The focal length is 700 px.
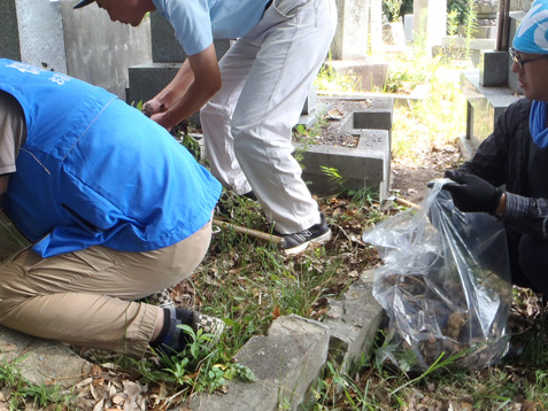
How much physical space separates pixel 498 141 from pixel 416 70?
19.5 ft

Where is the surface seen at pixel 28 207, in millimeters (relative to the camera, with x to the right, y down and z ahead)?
(-820, 6, 2297)

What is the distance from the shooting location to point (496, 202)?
260 centimetres

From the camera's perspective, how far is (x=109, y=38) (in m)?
5.81

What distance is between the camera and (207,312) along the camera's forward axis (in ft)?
9.44

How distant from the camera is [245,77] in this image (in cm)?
369

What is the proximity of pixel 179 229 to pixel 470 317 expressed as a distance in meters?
1.12

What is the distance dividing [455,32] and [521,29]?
1136 cm

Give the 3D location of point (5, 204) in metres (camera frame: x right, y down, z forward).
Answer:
(-0.90, 0.00, 2.31)

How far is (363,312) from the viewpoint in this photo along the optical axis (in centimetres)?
276

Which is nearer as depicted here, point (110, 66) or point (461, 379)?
point (461, 379)

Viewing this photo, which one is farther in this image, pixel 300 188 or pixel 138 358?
pixel 300 188

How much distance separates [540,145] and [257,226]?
144cm

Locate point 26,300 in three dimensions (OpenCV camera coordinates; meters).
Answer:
(-0.82, 0.32, 2.30)

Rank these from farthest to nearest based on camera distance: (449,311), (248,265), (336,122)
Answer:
(336,122) → (248,265) → (449,311)

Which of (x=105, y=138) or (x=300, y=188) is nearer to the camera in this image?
(x=105, y=138)

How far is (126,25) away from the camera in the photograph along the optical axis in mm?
6233

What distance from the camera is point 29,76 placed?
7.23 ft

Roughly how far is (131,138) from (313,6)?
4.71 ft

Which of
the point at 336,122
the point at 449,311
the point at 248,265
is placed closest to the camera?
the point at 449,311

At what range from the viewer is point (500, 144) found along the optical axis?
119 inches

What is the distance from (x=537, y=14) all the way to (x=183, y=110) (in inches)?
61.1

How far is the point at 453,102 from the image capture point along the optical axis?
287 inches
